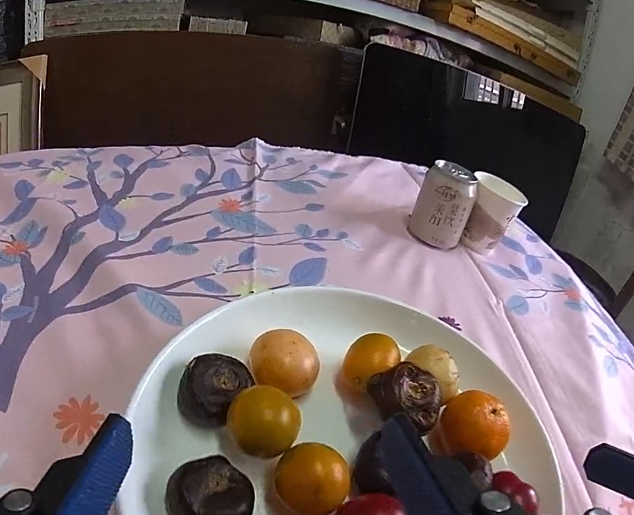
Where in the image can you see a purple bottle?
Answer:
not in frame
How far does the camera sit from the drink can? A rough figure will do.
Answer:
44 cm
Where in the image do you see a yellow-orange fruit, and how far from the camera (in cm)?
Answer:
(264,420), 17 cm
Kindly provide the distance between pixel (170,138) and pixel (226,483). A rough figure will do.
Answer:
105 cm
